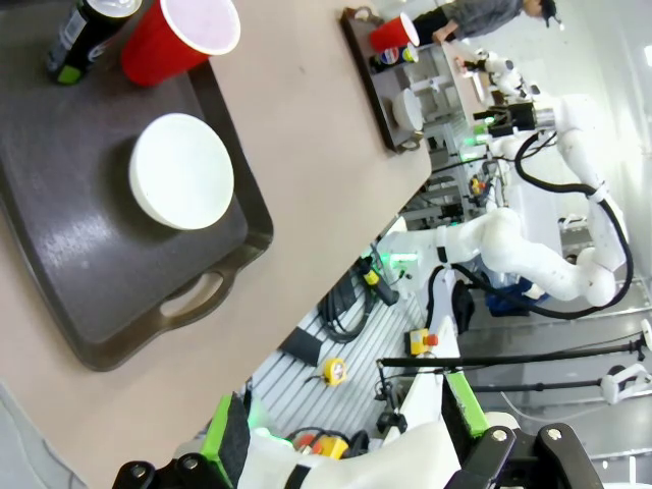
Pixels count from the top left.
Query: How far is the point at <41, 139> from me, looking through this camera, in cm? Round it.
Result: Around 24 centimetres.
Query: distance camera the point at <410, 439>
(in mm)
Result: Around 403 millimetres.
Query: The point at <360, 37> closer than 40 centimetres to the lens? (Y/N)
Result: N.
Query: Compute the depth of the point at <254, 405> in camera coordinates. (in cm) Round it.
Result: Around 60 centimetres.
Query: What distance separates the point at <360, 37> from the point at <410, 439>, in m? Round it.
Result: Around 0.88 metres.
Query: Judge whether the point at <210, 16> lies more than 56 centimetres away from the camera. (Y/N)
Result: N.
